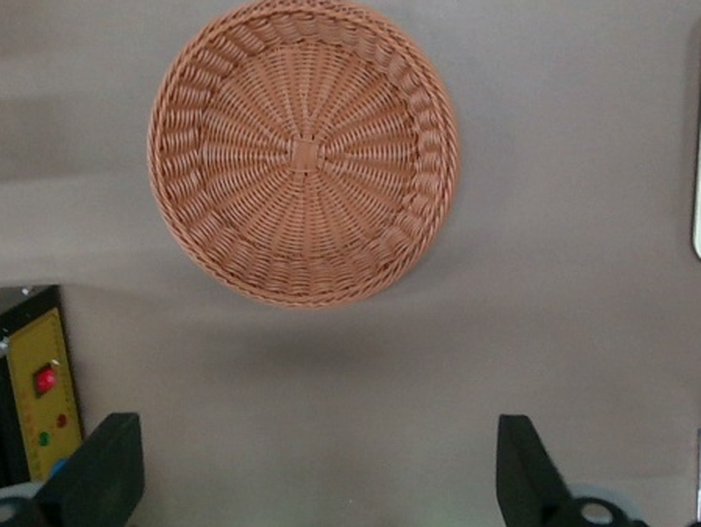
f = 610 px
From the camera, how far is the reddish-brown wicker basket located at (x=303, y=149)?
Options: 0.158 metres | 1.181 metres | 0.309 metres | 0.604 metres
0.604 metres
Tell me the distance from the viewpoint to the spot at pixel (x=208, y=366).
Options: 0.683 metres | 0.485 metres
0.683 metres
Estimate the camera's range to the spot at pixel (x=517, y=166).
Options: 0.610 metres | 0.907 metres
0.610 metres
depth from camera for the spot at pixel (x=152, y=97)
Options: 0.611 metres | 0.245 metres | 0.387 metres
0.611 metres
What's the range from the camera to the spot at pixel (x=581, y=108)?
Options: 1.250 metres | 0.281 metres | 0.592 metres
0.592 metres
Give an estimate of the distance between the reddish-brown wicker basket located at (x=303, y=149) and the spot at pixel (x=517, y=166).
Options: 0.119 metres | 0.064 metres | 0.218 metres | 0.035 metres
0.218 metres
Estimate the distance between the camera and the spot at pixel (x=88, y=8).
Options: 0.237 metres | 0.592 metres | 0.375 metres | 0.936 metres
0.592 metres
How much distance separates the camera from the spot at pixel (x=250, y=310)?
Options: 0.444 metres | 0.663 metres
0.663 metres
